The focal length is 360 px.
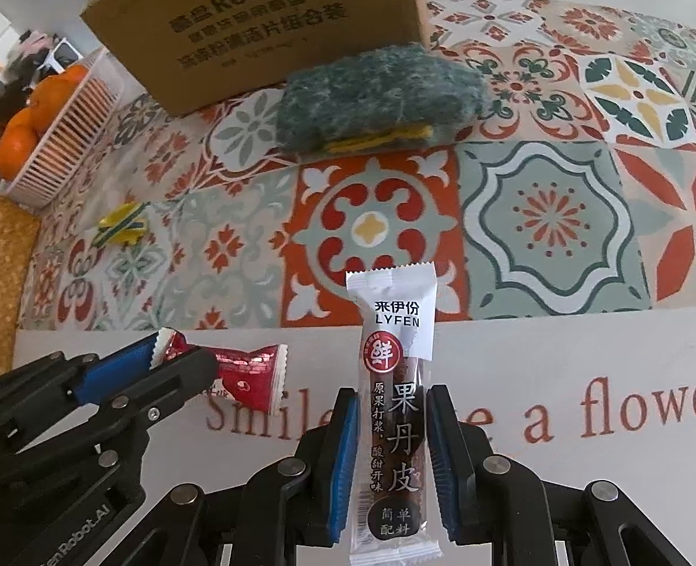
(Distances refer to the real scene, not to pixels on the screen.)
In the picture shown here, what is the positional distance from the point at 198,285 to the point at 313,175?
0.096 m

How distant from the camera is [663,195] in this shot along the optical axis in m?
0.136

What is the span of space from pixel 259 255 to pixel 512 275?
13.4 centimetres

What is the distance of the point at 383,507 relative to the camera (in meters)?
0.100

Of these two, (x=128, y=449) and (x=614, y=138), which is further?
(x=614, y=138)

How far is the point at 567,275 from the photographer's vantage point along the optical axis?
14.3 centimetres

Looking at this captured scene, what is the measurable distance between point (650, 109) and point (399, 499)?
26.6 centimetres

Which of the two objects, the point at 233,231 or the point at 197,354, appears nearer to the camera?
the point at 197,354

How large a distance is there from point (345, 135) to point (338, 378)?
0.122 metres

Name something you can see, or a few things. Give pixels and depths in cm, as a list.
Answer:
- fruit-leather stick (395, 399): 10.9 cm

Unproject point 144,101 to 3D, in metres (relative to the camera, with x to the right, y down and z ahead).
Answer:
(-0.251, -0.219, 0.345)

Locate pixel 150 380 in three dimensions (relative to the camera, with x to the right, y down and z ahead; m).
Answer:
(-0.074, 0.034, 0.115)

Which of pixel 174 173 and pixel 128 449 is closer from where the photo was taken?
pixel 128 449

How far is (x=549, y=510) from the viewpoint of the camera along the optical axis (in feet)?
0.192

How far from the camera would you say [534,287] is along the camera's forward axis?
147 mm

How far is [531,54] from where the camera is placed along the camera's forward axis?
0.194m

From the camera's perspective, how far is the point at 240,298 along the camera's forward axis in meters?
0.195

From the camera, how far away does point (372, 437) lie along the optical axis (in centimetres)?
10.8
